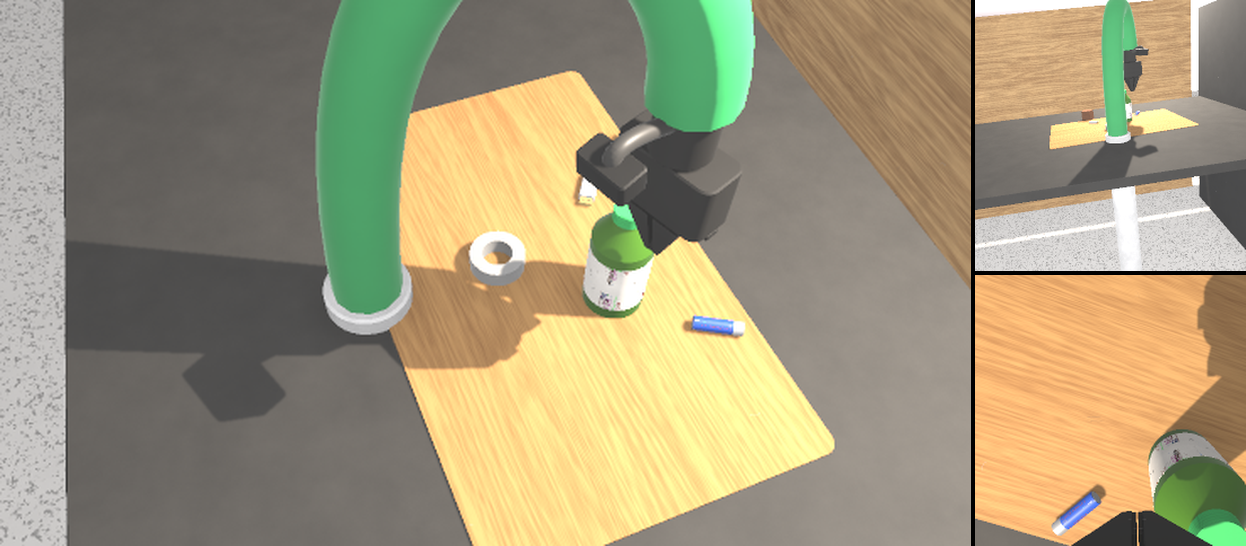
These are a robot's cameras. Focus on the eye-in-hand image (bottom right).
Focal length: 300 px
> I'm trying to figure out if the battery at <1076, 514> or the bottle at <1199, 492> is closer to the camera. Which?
The bottle.
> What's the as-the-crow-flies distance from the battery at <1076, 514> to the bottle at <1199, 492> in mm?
147 millimeters.
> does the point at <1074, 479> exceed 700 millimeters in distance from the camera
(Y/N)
N.
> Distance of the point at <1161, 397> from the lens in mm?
269 millimeters.
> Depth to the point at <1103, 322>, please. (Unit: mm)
263 millimeters.
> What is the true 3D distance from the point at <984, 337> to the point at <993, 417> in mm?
69 millimeters.
